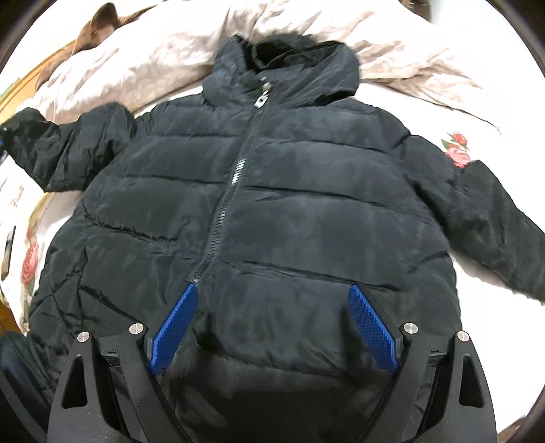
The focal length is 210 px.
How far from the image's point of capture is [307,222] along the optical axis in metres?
0.175

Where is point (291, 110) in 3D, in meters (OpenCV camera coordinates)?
(0.028, -0.163, 0.255)

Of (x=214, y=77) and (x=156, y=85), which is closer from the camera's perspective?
(x=214, y=77)

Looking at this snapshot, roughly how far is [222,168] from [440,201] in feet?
0.801

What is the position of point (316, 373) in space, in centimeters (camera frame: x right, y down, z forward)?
(3.2, 10.3, 12.0)

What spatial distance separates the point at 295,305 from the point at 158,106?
0.386 m

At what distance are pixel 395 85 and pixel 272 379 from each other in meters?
0.614

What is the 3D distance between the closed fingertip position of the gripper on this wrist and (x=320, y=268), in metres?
0.044

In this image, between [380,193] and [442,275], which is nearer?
[442,275]

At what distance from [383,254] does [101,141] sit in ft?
1.284

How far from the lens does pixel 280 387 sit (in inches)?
4.58

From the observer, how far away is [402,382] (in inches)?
1.69

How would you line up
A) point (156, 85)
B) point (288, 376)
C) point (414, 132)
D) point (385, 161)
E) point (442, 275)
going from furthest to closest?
point (156, 85) → point (414, 132) → point (385, 161) → point (442, 275) → point (288, 376)

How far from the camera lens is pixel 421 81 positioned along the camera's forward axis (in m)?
0.317

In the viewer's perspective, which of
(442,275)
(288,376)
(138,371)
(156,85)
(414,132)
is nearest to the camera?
(138,371)

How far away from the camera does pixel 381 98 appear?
0.346 m

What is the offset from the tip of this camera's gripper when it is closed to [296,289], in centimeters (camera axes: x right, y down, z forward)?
(1.7, 0.8, 1.8)

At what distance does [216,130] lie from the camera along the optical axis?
0.247 metres

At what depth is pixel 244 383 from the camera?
118mm

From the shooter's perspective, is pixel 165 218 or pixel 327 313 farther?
pixel 165 218

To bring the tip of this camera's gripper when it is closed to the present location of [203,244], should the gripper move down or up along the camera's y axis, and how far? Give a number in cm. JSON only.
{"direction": "up", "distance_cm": 2.2}

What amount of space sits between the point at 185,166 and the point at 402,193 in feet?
0.789

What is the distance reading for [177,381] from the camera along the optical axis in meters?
0.115

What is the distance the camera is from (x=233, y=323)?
138 mm

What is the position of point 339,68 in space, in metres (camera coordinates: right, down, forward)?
(0.109, -0.257, 0.250)

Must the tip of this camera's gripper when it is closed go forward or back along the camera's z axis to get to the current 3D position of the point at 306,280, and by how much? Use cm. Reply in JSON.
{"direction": "forward", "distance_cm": 2.1}

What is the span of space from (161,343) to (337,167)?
208 millimetres
